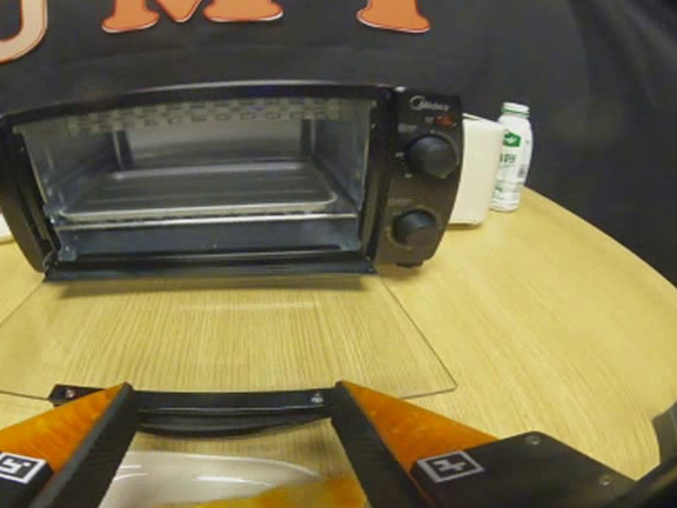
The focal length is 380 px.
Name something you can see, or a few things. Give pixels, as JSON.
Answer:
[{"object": "white oval plate", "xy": [165, 480]}, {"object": "open black toaster oven", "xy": [229, 174]}]

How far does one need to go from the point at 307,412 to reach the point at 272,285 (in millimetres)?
149

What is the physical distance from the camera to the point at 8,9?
15.69 inches

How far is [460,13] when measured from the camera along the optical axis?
0.642 m

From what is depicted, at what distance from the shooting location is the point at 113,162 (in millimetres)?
370

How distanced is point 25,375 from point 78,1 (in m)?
0.812

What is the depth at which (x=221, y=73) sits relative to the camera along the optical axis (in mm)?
640

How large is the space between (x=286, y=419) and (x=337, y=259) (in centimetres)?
15.4

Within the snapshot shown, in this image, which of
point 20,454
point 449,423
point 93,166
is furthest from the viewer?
point 93,166

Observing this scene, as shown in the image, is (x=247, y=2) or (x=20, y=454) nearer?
(x=20, y=454)

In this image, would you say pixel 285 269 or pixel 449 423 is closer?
pixel 449 423

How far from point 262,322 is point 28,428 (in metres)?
0.182

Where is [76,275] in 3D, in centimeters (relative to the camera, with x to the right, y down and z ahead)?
(-19.9, 2.0, 24.1)

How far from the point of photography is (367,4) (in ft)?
1.989

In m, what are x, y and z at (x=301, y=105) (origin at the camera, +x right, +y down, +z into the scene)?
(-0.019, -0.110, 0.228)

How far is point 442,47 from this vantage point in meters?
0.686

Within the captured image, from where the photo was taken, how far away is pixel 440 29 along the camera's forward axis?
2.166 feet

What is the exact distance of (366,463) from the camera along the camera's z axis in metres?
0.106
